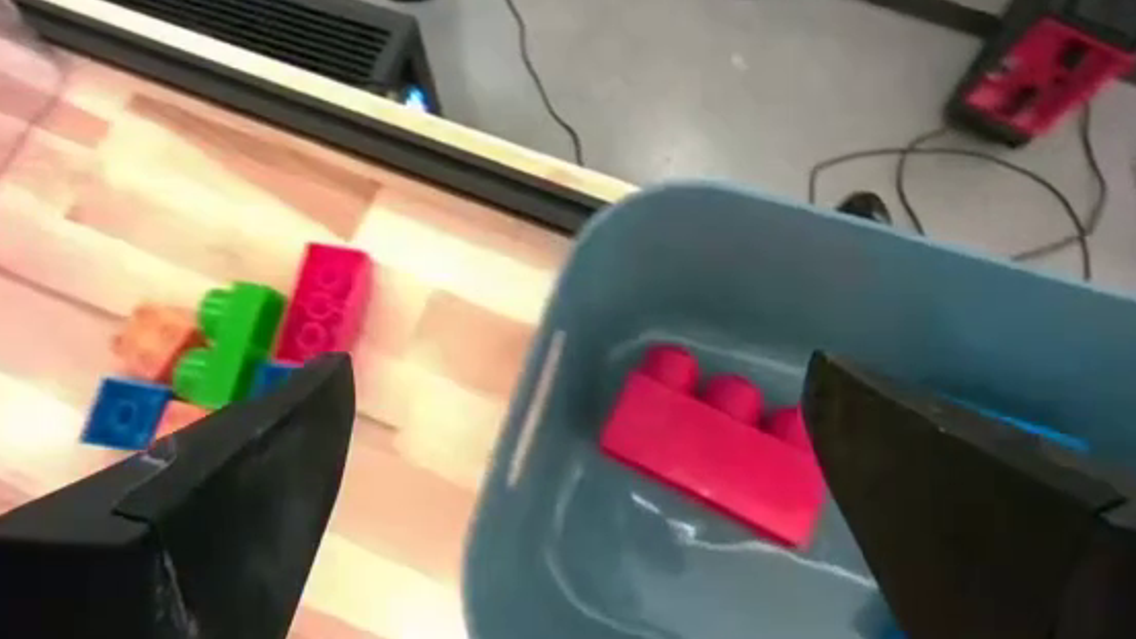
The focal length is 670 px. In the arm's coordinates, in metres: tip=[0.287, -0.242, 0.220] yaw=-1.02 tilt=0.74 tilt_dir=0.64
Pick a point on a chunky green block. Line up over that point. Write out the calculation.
Chunky green block: at (239, 315)
Where the gripper would land: (591, 485)
Error right in the picture: about -0.167 m
Error up in the picture: about 0.077 m
Picture right, in the arm's axes = (cos(yaw), sin(yaw)) = (cos(-1.02), sin(-1.02)) = (0.523, -0.852)
Picture up, in the arm's axes = (-sin(yaw), cos(yaw)) = (0.852, 0.523)
Move = error right * picture right + error up * picture up = -0.167 * (0.523, -0.852) + 0.077 * (0.852, 0.523) = (-0.022, 0.183) m
Target = tip + move = (0.287, -0.242) + (-0.022, 0.183) = (0.265, -0.059) m
Distance to move = sqrt((-0.022)^2 + 0.183^2) = 0.184 m
Lined up already (within 0.02 m)? 0.184 >= 0.02, so no
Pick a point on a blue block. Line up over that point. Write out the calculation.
Blue block: at (130, 407)
Where the gripper would land: (591, 485)
Error right in the picture: about -0.221 m
Error up in the picture: about 0.034 m
Picture right, in the arm's axes = (cos(yaw), sin(yaw)) = (cos(-1.02), sin(-1.02)) = (0.523, -0.852)
Picture up, in the arm's axes = (-sin(yaw), cos(yaw)) = (0.852, 0.523)
Move = error right * picture right + error up * picture up = -0.221 * (0.523, -0.852) + 0.034 * (0.852, 0.523) = (-0.087, 0.206) m
Target = tip + move = (0.287, -0.242) + (-0.087, 0.206) = (0.200, -0.036) m
Distance to move = sqrt((-0.087)^2 + 0.206^2) = 0.224 m
Lined up already (within 0.02 m)? 0.224 >= 0.02, so no
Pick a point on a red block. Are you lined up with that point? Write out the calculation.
Red block: at (331, 294)
Where the gripper would land: (591, 485)
Error right in the picture: about -0.128 m
Error up in the picture: about 0.092 m
Picture right, in the arm's axes = (cos(yaw), sin(yaw)) = (cos(-1.02), sin(-1.02)) = (0.523, -0.852)
Picture up, in the arm's axes = (-sin(yaw), cos(yaw)) = (0.852, 0.523)
Move = error right * picture right + error up * picture up = -0.128 * (0.523, -0.852) + 0.092 * (0.852, 0.523) = (0.011, 0.157) m
Target = tip + move = (0.287, -0.242) + (0.011, 0.157) = (0.298, -0.085) m
Distance to move = sqrt(0.011^2 + 0.157^2) = 0.157 m
Lined up (within 0.02 m)? 0.157 >= 0.02, so no
